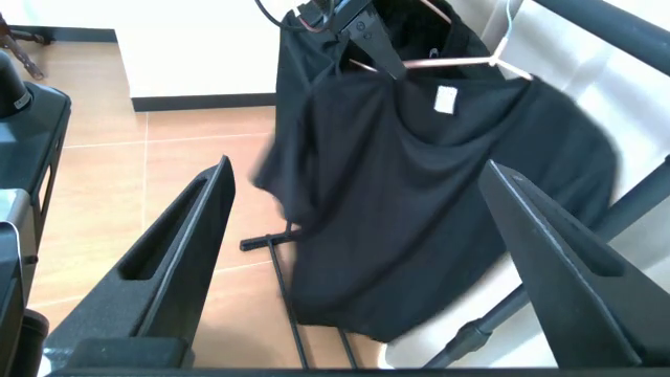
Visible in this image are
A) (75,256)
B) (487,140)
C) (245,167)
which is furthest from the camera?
(245,167)

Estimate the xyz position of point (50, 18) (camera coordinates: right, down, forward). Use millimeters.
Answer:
(-1695, -1032, 2013)

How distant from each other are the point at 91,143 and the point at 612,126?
6.329ft

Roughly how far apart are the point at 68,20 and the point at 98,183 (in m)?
1.310

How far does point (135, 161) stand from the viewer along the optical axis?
160.1 cm

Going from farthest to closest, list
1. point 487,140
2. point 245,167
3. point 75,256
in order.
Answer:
1. point 245,167
2. point 75,256
3. point 487,140

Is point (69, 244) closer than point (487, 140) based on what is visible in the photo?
No

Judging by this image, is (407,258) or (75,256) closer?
(407,258)

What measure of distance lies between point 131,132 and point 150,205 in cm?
51.3

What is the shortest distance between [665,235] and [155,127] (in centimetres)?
196.4

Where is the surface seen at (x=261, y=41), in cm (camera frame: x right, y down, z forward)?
(-39.4, -82.0, 186.5)

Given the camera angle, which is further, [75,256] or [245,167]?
[245,167]

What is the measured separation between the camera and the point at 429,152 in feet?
1.485

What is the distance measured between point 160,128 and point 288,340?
1.287 m

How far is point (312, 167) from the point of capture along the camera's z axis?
500 millimetres

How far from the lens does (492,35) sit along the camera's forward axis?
54.1 centimetres

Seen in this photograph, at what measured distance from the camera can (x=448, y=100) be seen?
0.412 m

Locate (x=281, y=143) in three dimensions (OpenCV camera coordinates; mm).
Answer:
(-72, -64, 479)

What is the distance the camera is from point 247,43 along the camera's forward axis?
1.851 metres

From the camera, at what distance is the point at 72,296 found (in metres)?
1.142

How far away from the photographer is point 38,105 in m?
0.483

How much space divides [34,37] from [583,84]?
2.739 m

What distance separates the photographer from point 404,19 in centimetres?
53.4
